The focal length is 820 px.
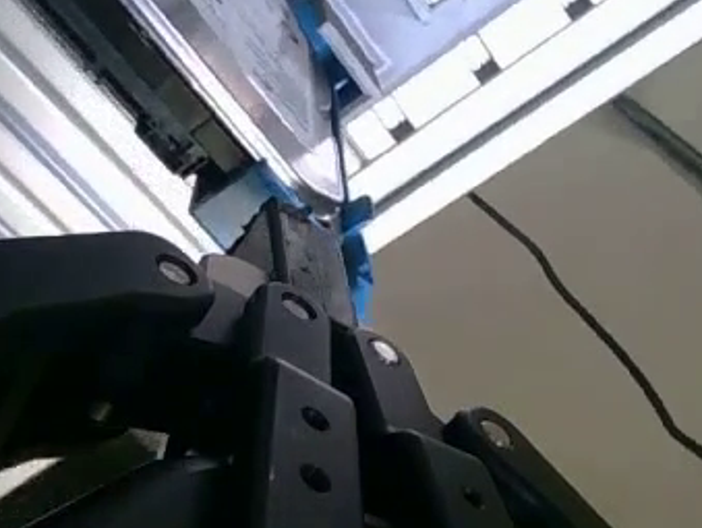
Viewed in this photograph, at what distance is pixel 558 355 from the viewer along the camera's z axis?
4.728ft

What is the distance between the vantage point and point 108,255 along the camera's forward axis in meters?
0.104

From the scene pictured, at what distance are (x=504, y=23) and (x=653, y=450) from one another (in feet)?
4.715

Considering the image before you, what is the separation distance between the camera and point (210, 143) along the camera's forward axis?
16.6 centimetres

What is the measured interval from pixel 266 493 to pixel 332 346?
0.168ft

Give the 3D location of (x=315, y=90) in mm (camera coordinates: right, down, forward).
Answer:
(-11, -51, 243)

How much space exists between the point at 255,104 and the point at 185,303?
0.083 m

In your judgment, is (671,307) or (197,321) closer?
(197,321)

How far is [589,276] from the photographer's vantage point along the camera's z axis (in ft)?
4.447

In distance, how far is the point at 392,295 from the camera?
134.3cm

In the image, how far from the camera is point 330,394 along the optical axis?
0.101 m

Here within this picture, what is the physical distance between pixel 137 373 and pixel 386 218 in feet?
0.820

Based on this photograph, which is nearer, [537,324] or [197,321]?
[197,321]

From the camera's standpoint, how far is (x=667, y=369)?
1.479 m

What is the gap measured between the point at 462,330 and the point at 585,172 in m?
0.322

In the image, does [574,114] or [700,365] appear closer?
[574,114]

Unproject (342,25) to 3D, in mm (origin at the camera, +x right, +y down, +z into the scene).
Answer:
(-3, -84, 295)

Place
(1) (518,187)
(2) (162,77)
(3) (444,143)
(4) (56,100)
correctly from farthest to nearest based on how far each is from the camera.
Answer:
1. (1) (518,187)
2. (3) (444,143)
3. (4) (56,100)
4. (2) (162,77)

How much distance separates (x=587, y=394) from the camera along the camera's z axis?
1.501 metres

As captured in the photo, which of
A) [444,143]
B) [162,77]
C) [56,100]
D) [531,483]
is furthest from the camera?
[444,143]

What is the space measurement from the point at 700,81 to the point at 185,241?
3.398 ft

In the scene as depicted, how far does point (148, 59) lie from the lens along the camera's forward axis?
15.5 centimetres

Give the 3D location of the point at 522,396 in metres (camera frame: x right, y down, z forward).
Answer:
(0.301, 0.235, 1.488)
